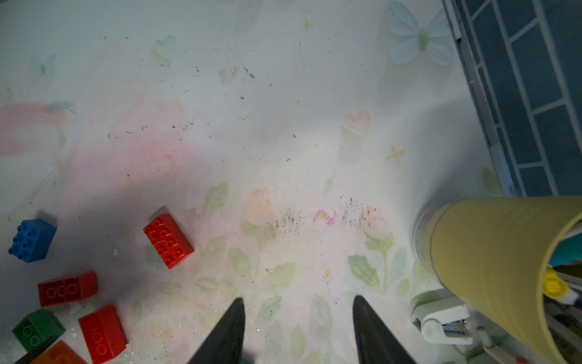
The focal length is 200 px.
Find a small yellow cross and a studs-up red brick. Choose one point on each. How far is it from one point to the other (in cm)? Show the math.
Small yellow cross: pixel (395, 154), depth ≈ 28.2 cm
Studs-up red brick: pixel (164, 234), depth ≈ 27.9 cm
Gap across the image ≈ 33.2 cm
Depth gap = 28.2 - 27.9 = 0.3 cm
Straight-line distance = √(gap across the image² + depth gap²) = √(33.2² + 0.3²) = 33.2 cm
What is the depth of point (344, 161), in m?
0.286
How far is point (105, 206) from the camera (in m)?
0.307
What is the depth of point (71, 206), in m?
0.310
